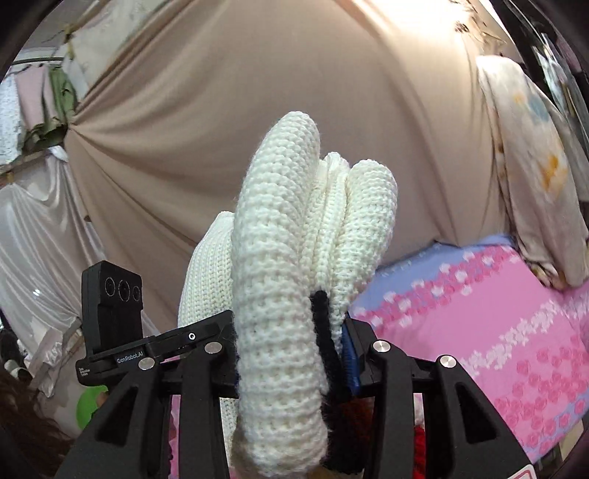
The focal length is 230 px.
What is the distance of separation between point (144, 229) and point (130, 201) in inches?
4.98

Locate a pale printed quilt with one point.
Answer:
[534, 166]

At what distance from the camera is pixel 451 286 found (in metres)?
0.552

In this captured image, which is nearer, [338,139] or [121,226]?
[338,139]

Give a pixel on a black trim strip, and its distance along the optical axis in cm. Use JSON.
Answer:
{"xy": [324, 332], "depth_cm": 8.9}

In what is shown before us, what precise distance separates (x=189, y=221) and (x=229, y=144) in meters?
0.304

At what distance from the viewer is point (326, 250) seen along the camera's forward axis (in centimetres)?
9.6

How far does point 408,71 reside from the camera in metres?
0.424

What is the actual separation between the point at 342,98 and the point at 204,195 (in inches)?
20.36

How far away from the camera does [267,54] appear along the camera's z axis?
43.0cm

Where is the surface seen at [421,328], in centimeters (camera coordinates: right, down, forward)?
(32.8, 21.2, 51.0)

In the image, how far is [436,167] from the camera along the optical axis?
0.529 meters

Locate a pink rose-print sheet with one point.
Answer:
(515, 332)

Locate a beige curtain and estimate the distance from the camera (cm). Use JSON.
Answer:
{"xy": [221, 129], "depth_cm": 55.7}

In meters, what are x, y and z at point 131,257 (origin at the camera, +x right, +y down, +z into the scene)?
(-0.710, 0.041, 0.799)

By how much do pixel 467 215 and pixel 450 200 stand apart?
0.293 feet

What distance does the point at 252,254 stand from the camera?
0.068 metres

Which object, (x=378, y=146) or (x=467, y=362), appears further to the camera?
(x=378, y=146)

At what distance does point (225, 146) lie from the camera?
1.929 feet

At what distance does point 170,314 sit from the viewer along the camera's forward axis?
0.979 meters

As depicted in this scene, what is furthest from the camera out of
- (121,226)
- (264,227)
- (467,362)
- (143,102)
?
(121,226)
